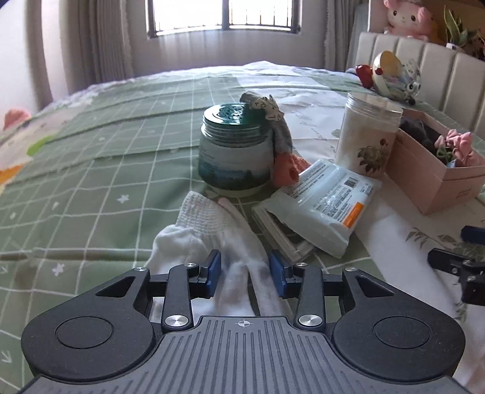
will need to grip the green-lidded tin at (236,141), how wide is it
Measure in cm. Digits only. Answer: 7.4
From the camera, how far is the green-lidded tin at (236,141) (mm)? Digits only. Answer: 205
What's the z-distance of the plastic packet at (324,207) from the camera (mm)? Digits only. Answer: 197
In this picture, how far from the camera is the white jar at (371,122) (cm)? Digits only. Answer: 21.7
